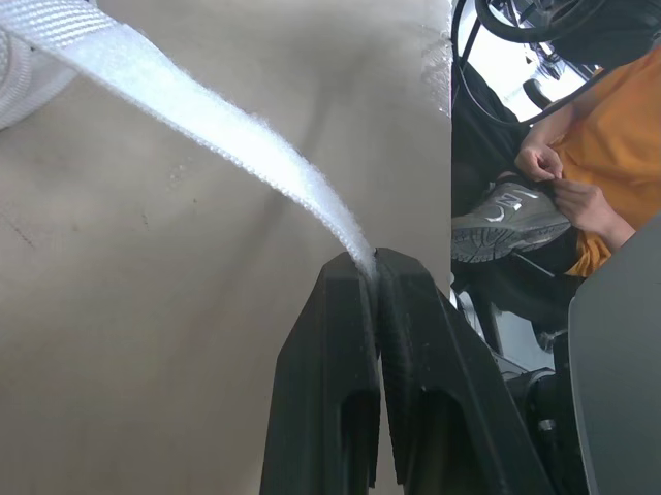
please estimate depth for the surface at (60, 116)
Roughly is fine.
11 centimeters

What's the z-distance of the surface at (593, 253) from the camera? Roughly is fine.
81 centimeters

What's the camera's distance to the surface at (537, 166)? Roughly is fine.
77 centimeters

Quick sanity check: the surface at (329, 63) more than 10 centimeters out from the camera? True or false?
true

